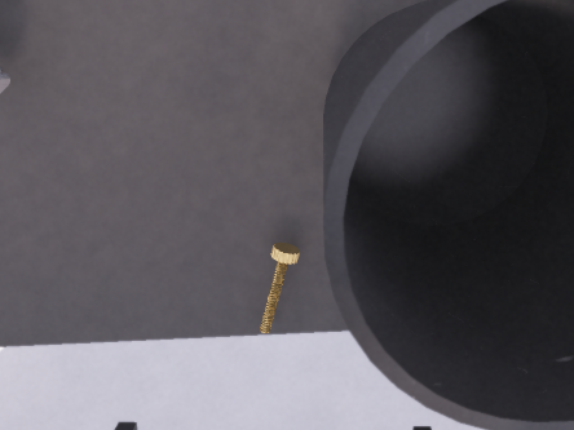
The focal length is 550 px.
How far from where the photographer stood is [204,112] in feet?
0.597

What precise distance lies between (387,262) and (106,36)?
114mm

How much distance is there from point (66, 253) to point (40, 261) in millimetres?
10

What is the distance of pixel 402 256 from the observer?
5.91 inches

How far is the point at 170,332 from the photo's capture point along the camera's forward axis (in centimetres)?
20.9

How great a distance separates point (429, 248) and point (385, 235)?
0.050 ft

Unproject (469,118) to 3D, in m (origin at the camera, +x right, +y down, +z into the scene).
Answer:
(0.059, -0.031, 0.173)

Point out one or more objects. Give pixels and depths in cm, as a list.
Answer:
- bolt (278,279): 19.2 cm
- mug (542,199): 16.0 cm

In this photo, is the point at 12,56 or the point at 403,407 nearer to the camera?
the point at 12,56

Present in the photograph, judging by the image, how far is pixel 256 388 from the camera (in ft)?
2.341

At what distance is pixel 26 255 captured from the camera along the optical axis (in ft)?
0.663

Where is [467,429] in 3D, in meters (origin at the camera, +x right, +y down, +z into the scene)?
(0.203, 0.242, 0.604)

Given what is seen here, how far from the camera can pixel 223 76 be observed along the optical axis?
0.178 meters

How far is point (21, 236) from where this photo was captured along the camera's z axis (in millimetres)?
200

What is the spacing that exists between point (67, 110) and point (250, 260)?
0.257ft

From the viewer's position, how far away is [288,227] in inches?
7.58
